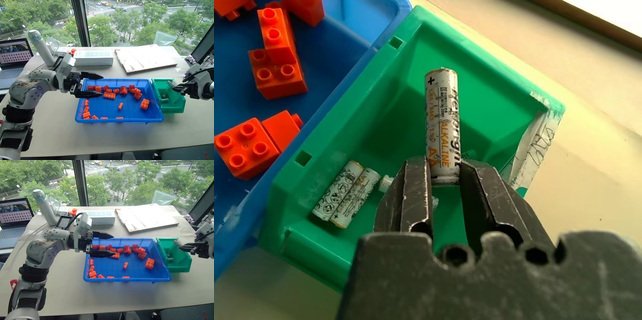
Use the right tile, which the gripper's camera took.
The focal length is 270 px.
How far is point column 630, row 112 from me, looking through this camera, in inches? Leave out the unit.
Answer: 10.6
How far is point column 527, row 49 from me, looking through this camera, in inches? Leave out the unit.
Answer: 10.3
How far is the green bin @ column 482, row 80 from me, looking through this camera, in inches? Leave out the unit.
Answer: 6.8
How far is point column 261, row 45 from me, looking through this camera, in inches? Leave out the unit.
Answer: 7.9
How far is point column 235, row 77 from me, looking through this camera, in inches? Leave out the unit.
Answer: 7.5
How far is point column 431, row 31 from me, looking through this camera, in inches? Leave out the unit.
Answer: 6.3
